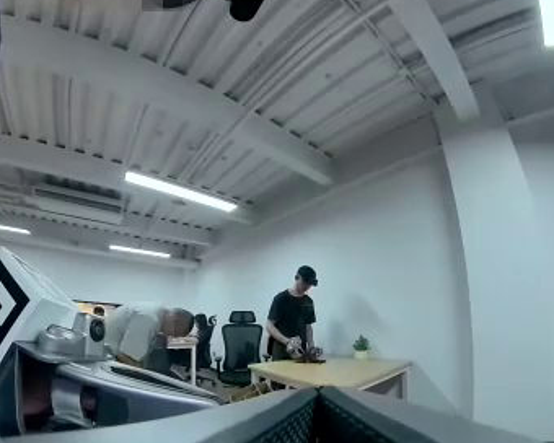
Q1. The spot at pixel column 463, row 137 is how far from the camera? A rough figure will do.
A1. 1.5 m

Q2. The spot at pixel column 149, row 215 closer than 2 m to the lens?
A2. nope

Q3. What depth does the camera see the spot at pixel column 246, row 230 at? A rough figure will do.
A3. 3.9 m

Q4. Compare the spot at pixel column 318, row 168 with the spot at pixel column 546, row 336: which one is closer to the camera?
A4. the spot at pixel column 546, row 336

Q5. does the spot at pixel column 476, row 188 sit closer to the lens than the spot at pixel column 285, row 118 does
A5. yep

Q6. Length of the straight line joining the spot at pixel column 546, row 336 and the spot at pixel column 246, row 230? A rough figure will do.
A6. 3.7 m

